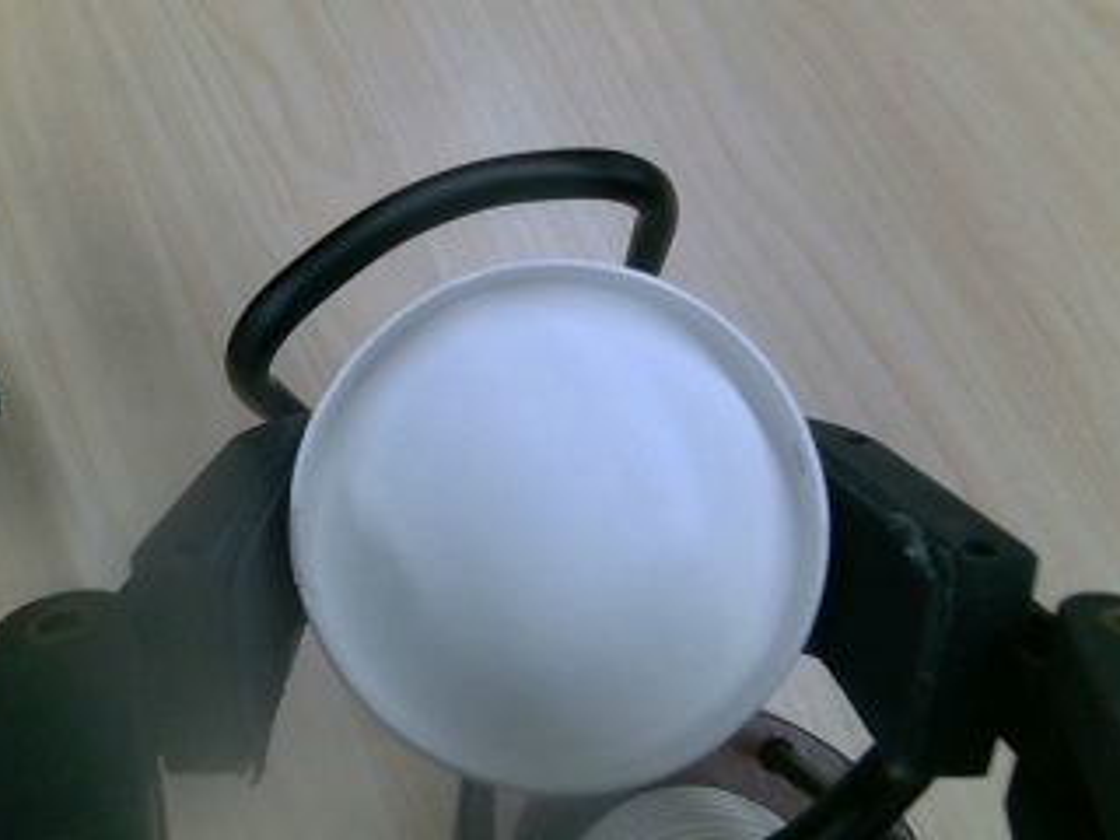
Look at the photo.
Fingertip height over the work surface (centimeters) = 11
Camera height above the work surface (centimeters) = 22
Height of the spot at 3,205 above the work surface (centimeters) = 0
